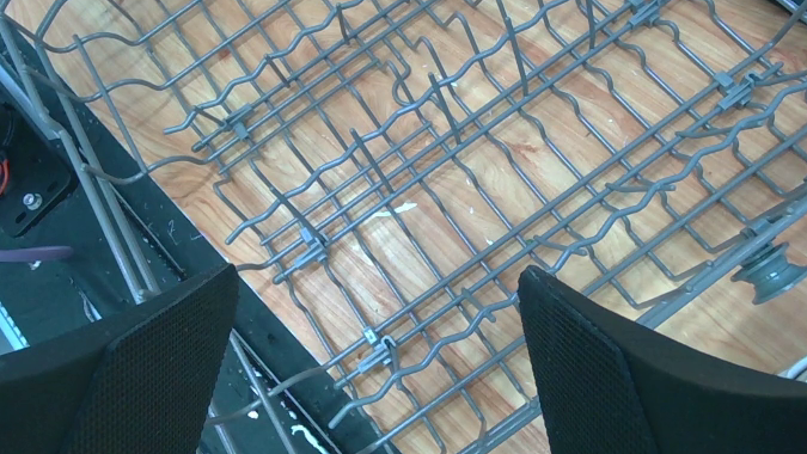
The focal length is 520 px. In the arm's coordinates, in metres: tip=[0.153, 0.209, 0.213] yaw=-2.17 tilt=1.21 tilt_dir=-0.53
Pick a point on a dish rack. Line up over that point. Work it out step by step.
Dish rack: pixel (368, 68)
Spot straight below the gripper: (445, 335)
Gap right in the picture ≈ -0.053 m
Gap up in the picture ≈ 0.201 m
Picture right, in the arm's axes = (cos(yaw), sin(yaw)) = (cos(-2.17), sin(-2.17)) = (-0.564, -0.826)
Picture up, in the arm's axes = (-sin(yaw), cos(yaw)) = (0.826, -0.564)
Move = gap right × picture right + gap up × picture up = -0.053 × (-0.564, -0.826) + 0.201 × (0.826, -0.564) = (0.196, -0.070) m
Goal = tip + move = (0.153, 0.209) + (0.196, -0.070) = (0.349, 0.139) m
Length of the move = √(0.196² + (-0.070)²) = 0.208 m
Lined up before the move (within 0.02 m)? 0.208 ≥ 0.02, so no
